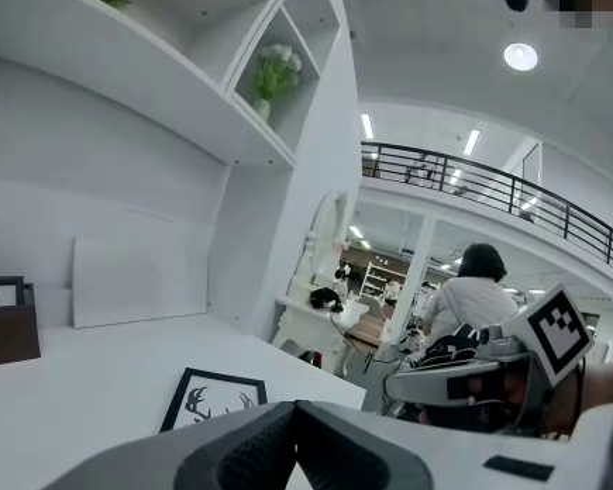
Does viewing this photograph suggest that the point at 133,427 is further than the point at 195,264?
No

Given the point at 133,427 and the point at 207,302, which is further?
the point at 207,302

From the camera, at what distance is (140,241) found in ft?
1.491

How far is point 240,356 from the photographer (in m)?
0.433

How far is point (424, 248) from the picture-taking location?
3504 mm

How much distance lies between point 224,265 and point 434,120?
17.039ft

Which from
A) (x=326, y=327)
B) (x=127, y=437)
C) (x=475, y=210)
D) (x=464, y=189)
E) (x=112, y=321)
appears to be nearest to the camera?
(x=127, y=437)

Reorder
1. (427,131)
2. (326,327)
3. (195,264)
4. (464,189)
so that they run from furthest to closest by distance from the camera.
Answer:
(427,131) → (464,189) → (326,327) → (195,264)

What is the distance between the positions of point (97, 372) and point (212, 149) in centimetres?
61.1

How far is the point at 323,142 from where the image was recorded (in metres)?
1.265

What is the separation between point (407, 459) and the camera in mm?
39

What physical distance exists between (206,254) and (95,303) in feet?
1.208

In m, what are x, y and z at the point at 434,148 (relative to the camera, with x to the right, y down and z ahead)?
(2.631, -2.091, 4.104)

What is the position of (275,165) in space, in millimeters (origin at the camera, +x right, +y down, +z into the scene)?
(-87, -233, 617)

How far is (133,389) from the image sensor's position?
216 mm

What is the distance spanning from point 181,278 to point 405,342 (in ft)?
12.416

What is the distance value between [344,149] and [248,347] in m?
1.551

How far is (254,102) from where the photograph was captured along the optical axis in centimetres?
54.6

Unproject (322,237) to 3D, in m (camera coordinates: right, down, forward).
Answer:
(0.112, -0.058, 1.559)

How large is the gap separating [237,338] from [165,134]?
0.582 m

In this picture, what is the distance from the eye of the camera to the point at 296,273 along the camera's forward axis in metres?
1.328

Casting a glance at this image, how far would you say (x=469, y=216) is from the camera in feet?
10.775

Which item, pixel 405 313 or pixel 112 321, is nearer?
pixel 112 321
